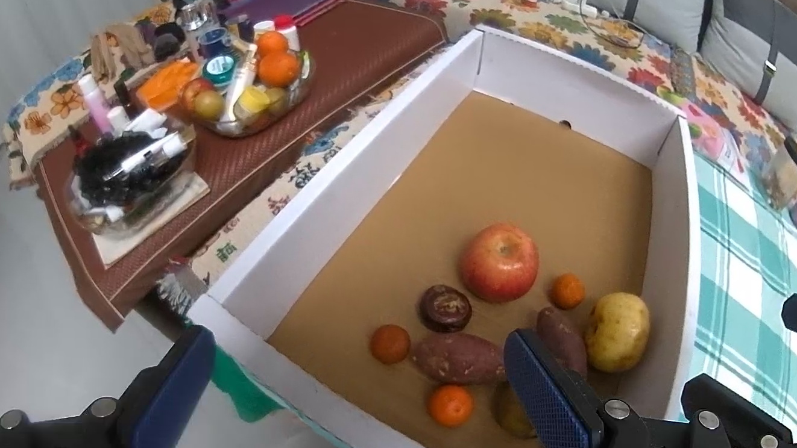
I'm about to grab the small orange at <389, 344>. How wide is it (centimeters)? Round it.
3 cm.
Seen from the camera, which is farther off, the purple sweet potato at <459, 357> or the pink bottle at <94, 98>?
The pink bottle.
